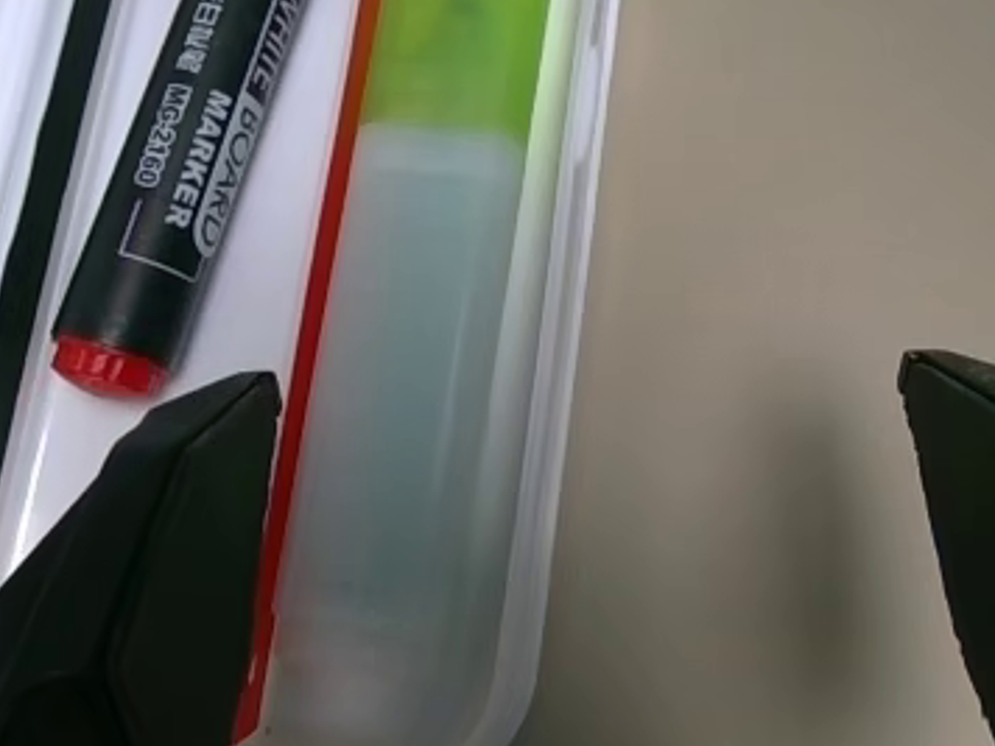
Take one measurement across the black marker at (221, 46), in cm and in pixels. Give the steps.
Real size: about 1.8 cm
Edge pixels: (172, 27), (281, 69)
Size in pixels = sqrt((281 - 172)^2 + (69 - 27)^2) = 117 px
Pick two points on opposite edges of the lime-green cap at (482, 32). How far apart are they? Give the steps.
Real size: about 2.5 cm
Edge pixels: (382, 17), (542, 41)
Size in pixels = sqrt((542 - 382)^2 + (41 - 17)^2) = 162 px
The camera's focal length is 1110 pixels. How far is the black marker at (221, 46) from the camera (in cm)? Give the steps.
Distance from the camera = focal length * real size / size in pixels = 1110 * 1.8 / 117 = 17.1 cm
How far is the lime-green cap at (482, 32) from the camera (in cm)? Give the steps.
Distance from the camera = focal length * real size / size in pixels = 1110 * 2.5 / 162 = 17.1 cm
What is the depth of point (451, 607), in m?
0.153
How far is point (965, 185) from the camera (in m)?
0.169
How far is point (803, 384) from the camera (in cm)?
16.3
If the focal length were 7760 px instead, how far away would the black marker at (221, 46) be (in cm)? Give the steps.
Distance from the camera = focal length * real size / size in pixels = 7760 * 1.8 / 117 = 119.4 cm
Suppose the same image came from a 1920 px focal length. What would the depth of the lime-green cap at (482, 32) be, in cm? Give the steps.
Distance from the camera = focal length * real size / size in pixels = 1920 * 2.5 / 162 = 29.6 cm
